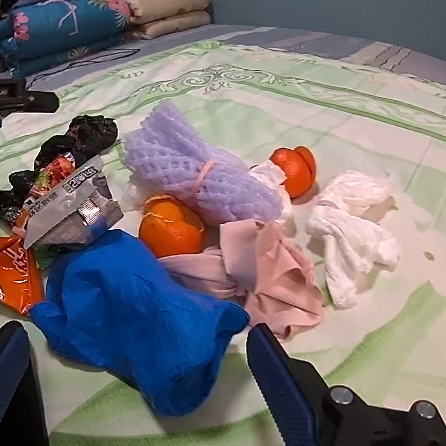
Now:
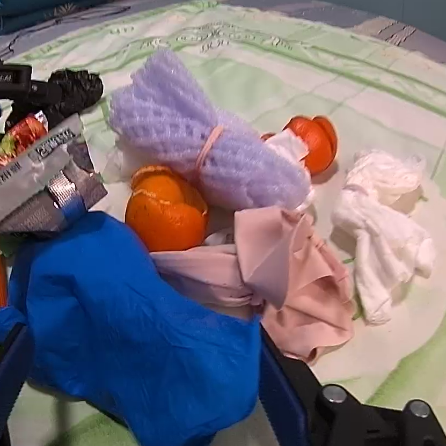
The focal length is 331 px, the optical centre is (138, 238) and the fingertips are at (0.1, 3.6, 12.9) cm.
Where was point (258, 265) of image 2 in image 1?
[236, 261]
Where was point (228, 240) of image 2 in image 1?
[217, 246]
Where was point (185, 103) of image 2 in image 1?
[184, 144]
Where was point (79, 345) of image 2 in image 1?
[102, 325]
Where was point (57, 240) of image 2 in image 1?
[85, 251]
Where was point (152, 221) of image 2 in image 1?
[159, 235]
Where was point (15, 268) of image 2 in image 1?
[50, 276]
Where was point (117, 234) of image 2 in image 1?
[132, 245]
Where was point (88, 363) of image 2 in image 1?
[109, 339]
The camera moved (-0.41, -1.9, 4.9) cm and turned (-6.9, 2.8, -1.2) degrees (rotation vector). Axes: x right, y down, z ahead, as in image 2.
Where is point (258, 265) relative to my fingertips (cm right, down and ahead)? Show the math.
Match in image 1: (236, 261)
Lens distortion: small
With the camera's turn undone = (236, 261) rotated by (6.9, -2.8, 1.2) degrees = (218, 223)
Parallax in y = 223 - 265 = -42 px
Pixels from centre = 223 - 238 = -15 px
Depth = (focal length * move down - pixels from centre * move ahead) / parallax = (331 * (-1.9) - (-15) * 4.9) / (-42) = (-628.9 - (-73.5)) / (-42) = -555.4 / (-42) = 13.2 cm
Right of the camera ~ 5.0 cm
Down from the camera ~ 1.1 cm
From the fingertips = (right, down, depth) - fingertips = (5.0, 1.1, 13.2) - (0.1, 3.6, 12.9) = (4.9, -2.5, 0.3) cm
Between the fingers? no
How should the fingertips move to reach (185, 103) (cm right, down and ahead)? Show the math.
Match in image 1: (184, 144)
Lens distortion: too large to triangulate
Depth ~ 18.2 cm
Right of the camera ~ 2.7 cm
Down from the camera ~ -7.9 cm
From the fingertips = (right, down, depth) - fingertips = (2.7, -7.9, 18.2) - (0.1, 3.6, 12.9) = (2.6, -11.5, 5.3) cm
Between the fingers? no
